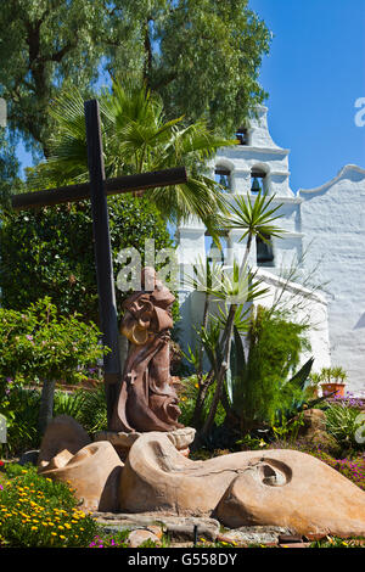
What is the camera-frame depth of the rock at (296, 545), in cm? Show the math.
Edge pixels: (279, 545), (308, 545)
Real span across the view ≈ 20.8 cm
Span in pixels = 308 − 279 = 29 px
Focal length ≈ 600 px
Depth = focal length × real span ÷ span in pixels = 600 × 20.8 ÷ 29 = 430.3 cm
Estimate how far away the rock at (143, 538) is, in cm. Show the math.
Edge pixels: (127, 541), (160, 536)
Real span across the view ≈ 24.3 cm
Span in pixels = √((160 − 127)² + (541 − 536)²) = 33 px
Depth = focal length × real span ÷ span in pixels = 600 × 24.3 ÷ 33 = 441.8 cm
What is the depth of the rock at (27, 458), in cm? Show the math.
Edge pixels: (20, 457), (38, 457)
Real span across the view ≈ 22.1 cm
Span in pixels = 38 − 20 = 18 px
Depth = focal length × real span ÷ span in pixels = 600 × 22.1 ÷ 18 = 736.7 cm
